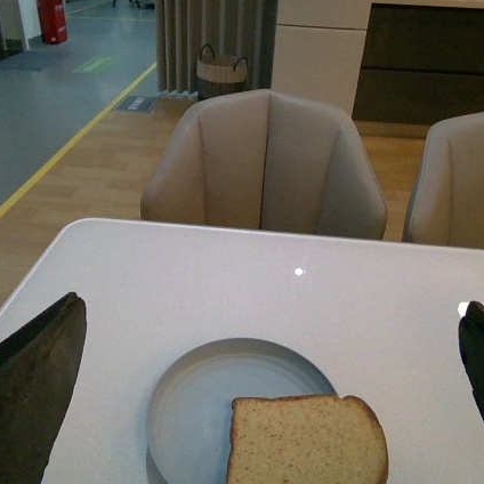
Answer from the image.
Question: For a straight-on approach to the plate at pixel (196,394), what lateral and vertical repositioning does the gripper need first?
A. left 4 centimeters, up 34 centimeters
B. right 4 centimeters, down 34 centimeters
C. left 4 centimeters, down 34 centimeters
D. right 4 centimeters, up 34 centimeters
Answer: C

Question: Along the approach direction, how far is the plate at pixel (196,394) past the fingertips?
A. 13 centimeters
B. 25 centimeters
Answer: B

